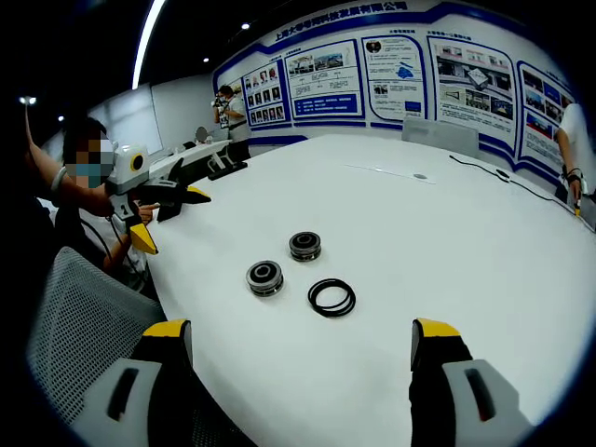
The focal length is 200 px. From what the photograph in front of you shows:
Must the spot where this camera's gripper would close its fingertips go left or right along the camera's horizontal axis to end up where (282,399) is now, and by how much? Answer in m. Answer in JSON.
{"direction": "left", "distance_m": 0.019}

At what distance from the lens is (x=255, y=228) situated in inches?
13.05

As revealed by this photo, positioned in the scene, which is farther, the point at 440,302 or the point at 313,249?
the point at 313,249

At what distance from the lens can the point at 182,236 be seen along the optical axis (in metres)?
0.344

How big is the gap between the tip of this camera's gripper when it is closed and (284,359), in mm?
60

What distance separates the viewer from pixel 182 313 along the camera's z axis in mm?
194

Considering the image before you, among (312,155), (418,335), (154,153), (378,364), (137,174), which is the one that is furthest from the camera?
(154,153)

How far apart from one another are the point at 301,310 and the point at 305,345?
39 mm

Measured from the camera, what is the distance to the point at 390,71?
1.413 m

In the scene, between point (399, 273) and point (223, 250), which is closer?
point (399, 273)

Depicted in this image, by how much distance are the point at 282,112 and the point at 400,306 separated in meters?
3.151

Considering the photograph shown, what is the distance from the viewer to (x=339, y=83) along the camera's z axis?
1.864m

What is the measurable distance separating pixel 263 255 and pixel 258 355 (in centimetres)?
14.3

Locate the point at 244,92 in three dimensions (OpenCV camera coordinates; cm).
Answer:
(-104.8, -252.7, 286.4)

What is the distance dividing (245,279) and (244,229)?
0.398 feet

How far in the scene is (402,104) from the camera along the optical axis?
5.189 feet

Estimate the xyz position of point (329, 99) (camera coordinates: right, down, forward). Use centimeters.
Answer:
(34.8, -166.3, 208.4)

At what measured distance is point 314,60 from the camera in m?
1.835

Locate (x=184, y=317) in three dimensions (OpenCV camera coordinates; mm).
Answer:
(-139, 103, 189)

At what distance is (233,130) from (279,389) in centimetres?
245.2

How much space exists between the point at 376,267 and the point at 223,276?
197 mm

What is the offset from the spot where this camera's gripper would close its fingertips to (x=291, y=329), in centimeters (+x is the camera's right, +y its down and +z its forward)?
(-1.4, 3.3, 4.8)

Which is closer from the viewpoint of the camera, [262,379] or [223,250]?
[262,379]

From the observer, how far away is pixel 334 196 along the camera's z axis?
1.305ft

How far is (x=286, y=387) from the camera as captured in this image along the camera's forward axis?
12.4cm

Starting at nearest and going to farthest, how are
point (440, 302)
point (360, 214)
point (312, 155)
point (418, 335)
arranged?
1. point (418, 335)
2. point (440, 302)
3. point (360, 214)
4. point (312, 155)

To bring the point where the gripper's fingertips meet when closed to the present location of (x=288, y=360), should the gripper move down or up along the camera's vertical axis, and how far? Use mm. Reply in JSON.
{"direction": "down", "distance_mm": 52}
